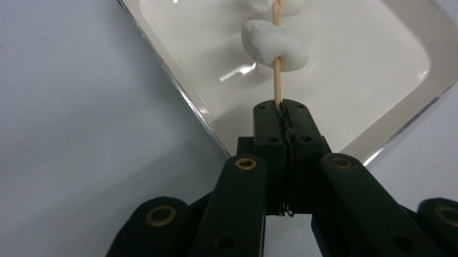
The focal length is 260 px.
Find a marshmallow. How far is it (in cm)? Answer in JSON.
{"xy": [269, 43], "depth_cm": 8.9}
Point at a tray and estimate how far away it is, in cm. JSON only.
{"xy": [379, 36], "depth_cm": 15.9}
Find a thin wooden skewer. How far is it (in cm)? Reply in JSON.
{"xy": [276, 63], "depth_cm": 9.5}
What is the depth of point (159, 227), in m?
0.053
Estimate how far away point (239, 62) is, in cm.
13.9
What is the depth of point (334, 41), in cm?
15.3
